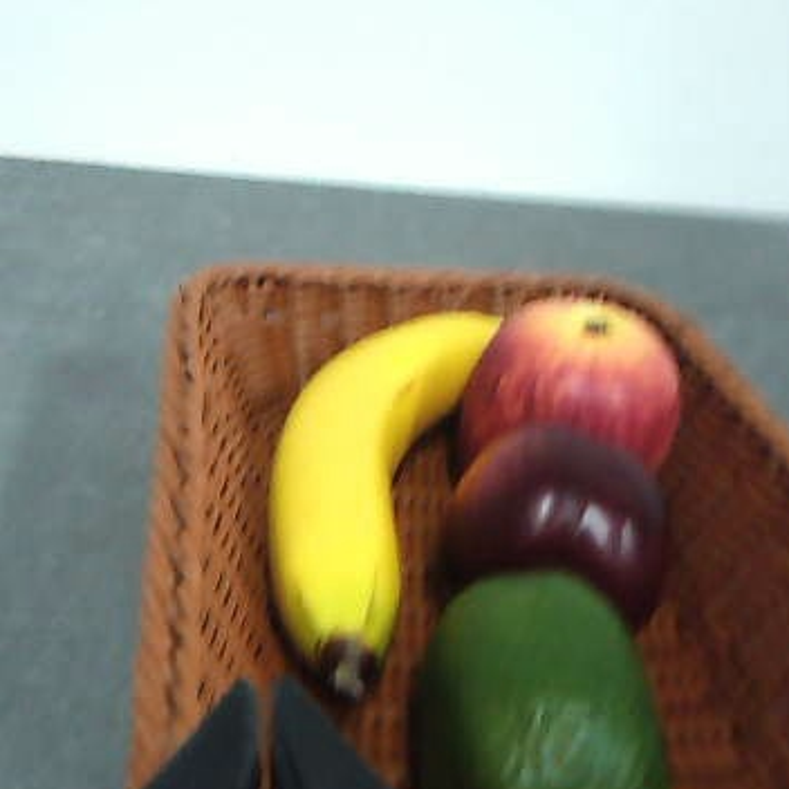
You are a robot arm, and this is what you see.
Prompt: Please find the distance between the dark green avocado and the gripper's fingertips.
Response: About 10.7 cm.

Prompt: side-to-side offset of the banana from fingertips
Response: Something like 2.2 cm right.

Prompt: Are my fingertips within 54 cm of the red apple?
Response: Yes.

Prompt: distance gripper fingertips→the maroon round fruit?
Response: Something like 16.9 cm.

Prompt: After going 7 cm forward, am I still short of the banana?
Response: Yes.

